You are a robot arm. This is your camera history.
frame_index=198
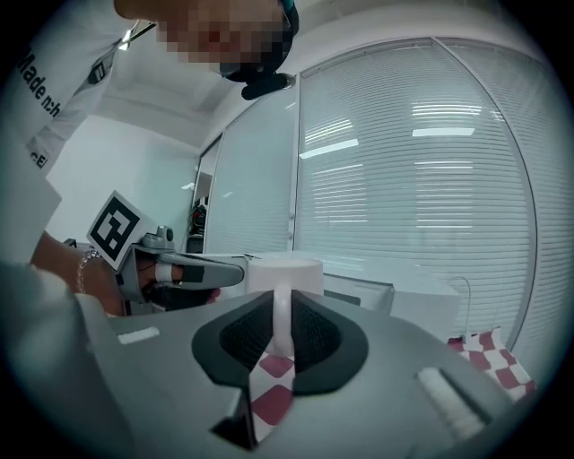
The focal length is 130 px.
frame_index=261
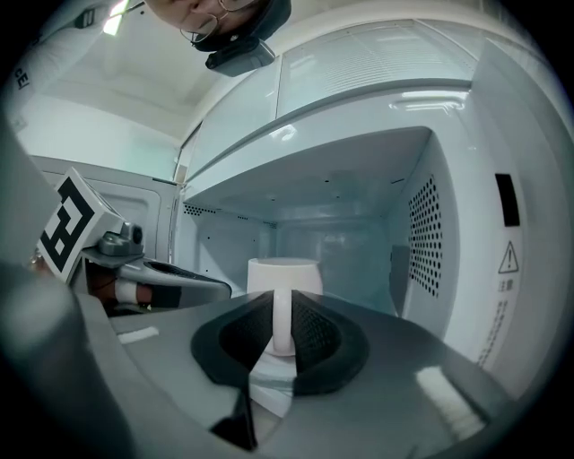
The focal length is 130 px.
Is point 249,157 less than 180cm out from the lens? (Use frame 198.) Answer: Yes.
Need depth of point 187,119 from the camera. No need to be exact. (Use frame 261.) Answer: About 189cm.
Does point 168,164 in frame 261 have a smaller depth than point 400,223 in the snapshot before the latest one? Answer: No.
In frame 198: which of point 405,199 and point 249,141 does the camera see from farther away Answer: Point 249,141.
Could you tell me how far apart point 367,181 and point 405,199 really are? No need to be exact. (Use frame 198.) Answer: About 17cm.
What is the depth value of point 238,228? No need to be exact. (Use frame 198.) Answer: About 107cm.
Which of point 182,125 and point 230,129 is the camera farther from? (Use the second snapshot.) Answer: Point 182,125.
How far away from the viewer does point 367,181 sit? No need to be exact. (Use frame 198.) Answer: About 54cm.
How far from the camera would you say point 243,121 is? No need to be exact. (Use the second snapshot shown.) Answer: About 81cm.
